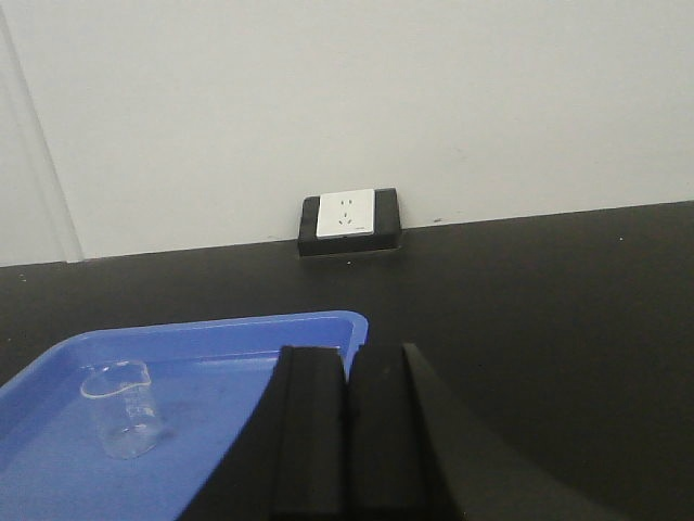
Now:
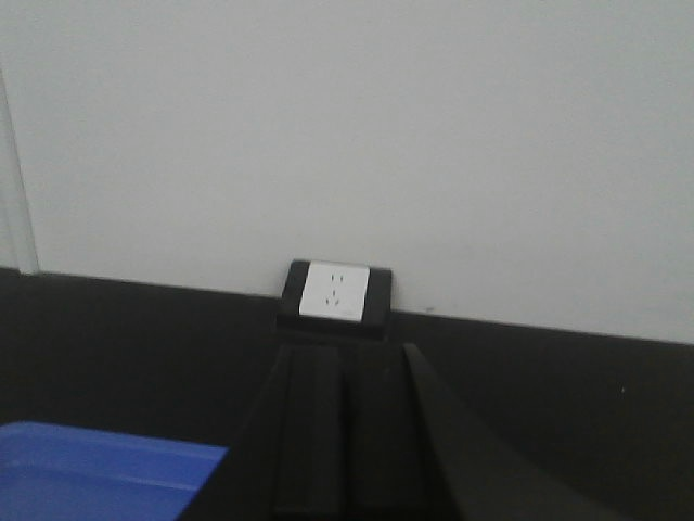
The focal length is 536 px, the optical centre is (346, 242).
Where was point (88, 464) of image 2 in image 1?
[146, 352]
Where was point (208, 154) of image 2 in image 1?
[213, 115]
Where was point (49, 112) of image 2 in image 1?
[70, 108]
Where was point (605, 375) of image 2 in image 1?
[605, 230]
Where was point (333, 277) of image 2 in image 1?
[342, 202]
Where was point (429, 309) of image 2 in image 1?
[437, 220]
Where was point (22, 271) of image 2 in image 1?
[68, 262]
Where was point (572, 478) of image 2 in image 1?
[576, 295]
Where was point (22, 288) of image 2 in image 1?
[70, 271]
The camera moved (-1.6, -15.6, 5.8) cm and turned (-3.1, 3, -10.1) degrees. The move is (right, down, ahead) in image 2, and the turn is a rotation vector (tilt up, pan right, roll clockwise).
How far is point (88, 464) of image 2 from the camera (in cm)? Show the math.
In image 1: (146, 352)
Lens distortion: small
With the camera's turn undone = (146, 352) rotated by (3.1, -3, 10.1) degrees = (101, 285)
Disparity in y = 285 - 464 = -179 px
Pixels from centre = 285 - 242 = 43 px
Depth = (focal length * move down - pixels from centre * move ahead) / disparity = (536 * (-15.6) - 43 * 5.8) / (-179) = (-8361.6 - 249.4) / (-179) = -8611 / (-179) = 48.1 cm
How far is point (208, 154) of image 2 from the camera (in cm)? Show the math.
In image 1: (213, 115)
Lens distortion: small
With the camera's turn undone = (213, 115) rotated by (3.1, -3, 10.1) degrees = (208, 57)
Disparity in y = 57 - 154 = -97 px
Pixels from centre = 57 - 242 = -185 px
Depth = (focal length * move down - pixels from centre * move ahead) / disparity = (536 * (-15.6) - (-185) * 5.8) / (-97) = (-8361.6 - (-1073)) / (-97) = -7288.6 / (-97) = 75.1 cm
